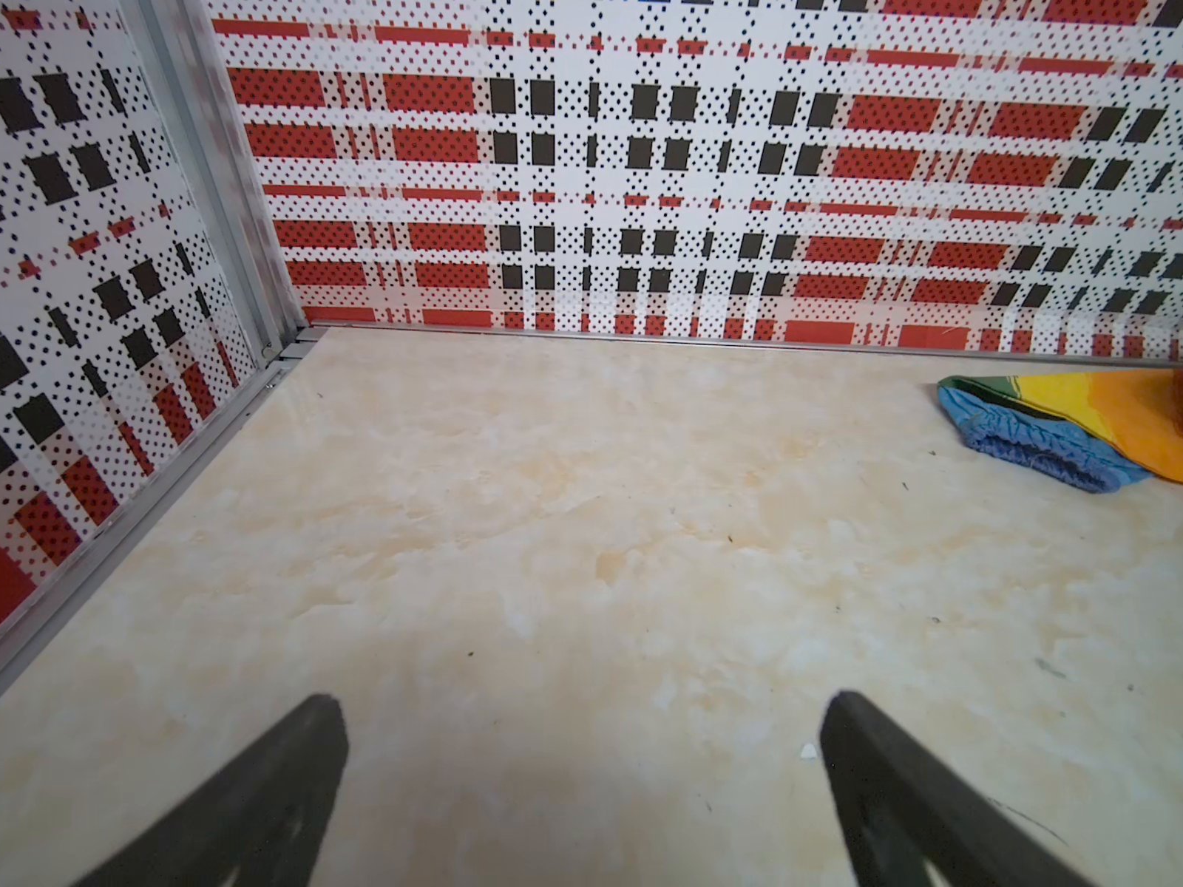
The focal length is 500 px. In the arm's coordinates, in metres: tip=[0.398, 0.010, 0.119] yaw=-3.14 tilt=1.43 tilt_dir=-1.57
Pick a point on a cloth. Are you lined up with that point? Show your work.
Cloth: at (1048, 445)
Spot straight below the gripper: below the picture
Error right in the picture ≈ 0.311 m
Error up in the picture ≈ 0.213 m
Picture right, in the arm's axes = (cos(yaw), sin(yaw)) = (cos(-3.14), sin(-3.14)) = (-1.000, -0.002)
Picture up, in the arm's axes = (-sin(yaw), cos(yaw)) = (0.002, -1.000)
Move = error right × picture right + error up × picture up = 0.311 × (-1.000, -0.002) + 0.213 × (0.002, -1.000) = (-0.311, -0.214) m
New position = tip + move = (0.398, 0.010) + (-0.311, -0.214) = (0.087, -0.204) m
Distance to move = √((-0.311)² + (-0.214)²) = 0.378 m
Lined up (within 0.02 m)? 0.378 ≥ 0.02, so no
